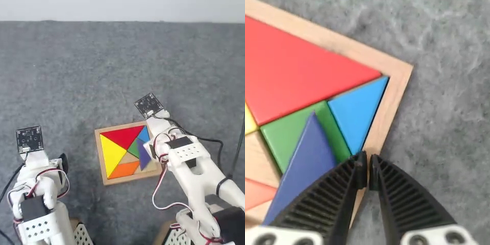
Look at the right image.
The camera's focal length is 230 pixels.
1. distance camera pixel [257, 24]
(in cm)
Close to 11.8 cm.
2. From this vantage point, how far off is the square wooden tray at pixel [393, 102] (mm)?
That's 126 mm.
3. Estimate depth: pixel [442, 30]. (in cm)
Looks like 13.4 cm.
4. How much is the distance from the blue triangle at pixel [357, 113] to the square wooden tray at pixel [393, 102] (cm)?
That's roughly 2.0 cm.
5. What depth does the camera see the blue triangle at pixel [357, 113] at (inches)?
Maybe 4.9 in.
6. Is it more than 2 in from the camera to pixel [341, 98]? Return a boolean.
true
